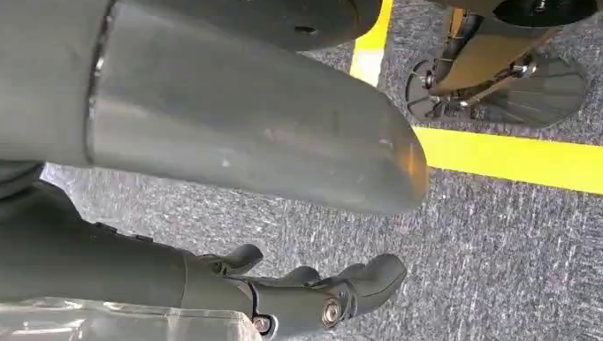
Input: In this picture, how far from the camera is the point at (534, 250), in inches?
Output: 20.7 inches
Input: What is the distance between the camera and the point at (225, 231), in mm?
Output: 873 millimeters
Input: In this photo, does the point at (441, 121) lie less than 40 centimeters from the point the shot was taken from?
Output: no
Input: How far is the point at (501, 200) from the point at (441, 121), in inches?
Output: 5.9 inches
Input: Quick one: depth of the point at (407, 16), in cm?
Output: 66.2 centimeters
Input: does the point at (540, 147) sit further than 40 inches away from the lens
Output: no
